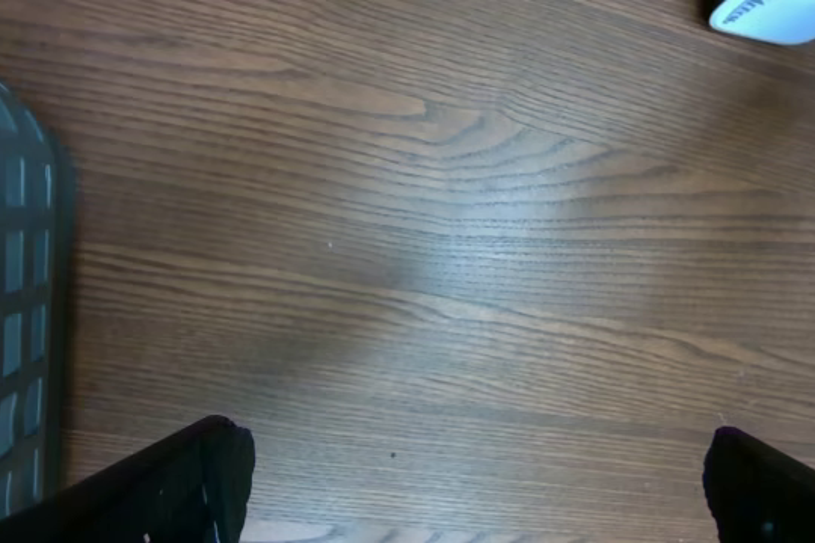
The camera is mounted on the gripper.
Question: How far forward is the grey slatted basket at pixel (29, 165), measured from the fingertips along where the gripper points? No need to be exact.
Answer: That'd be 0.15 m.

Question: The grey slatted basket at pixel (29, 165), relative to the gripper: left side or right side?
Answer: The answer is left.

